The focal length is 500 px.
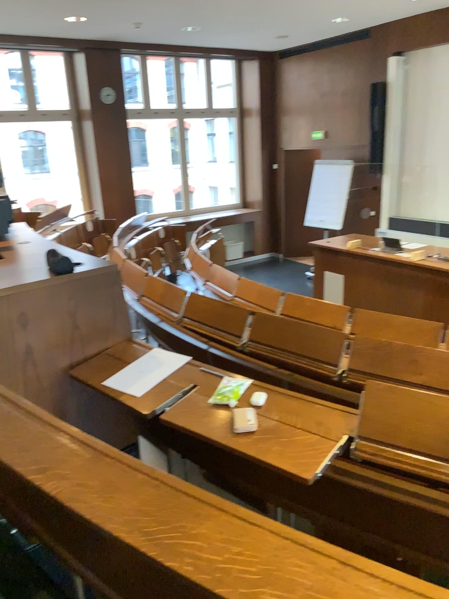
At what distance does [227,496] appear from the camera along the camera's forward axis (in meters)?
2.15

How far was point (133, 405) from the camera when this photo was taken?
1769 millimetres

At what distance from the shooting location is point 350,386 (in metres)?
2.33

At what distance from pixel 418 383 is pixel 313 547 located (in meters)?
1.36

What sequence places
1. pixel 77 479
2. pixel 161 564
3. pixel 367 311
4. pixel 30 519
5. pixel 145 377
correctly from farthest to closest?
pixel 367 311
pixel 145 377
pixel 30 519
pixel 77 479
pixel 161 564

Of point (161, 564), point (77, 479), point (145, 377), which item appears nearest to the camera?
point (161, 564)

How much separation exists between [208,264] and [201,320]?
68.7 inches

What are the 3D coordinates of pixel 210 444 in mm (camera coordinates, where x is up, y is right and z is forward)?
(-474, -41, 1556)

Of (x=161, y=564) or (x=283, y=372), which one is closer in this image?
(x=161, y=564)

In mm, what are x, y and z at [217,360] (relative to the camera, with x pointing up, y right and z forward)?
(-414, -37, 3061)

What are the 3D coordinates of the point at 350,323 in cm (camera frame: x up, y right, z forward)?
(-18, 77, 300)

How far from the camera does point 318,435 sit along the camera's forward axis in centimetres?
147

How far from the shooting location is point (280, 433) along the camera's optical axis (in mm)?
1500

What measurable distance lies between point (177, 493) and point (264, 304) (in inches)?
109

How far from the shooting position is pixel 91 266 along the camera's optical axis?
2.20m

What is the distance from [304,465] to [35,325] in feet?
3.93

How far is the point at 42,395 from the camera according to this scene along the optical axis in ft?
6.68

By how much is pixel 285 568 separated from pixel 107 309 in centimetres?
161

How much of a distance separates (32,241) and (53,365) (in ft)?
3.10

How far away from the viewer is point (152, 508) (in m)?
0.85

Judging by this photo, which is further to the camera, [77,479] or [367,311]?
[367,311]

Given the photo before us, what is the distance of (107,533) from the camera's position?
45.3 inches

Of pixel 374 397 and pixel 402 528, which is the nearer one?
pixel 374 397
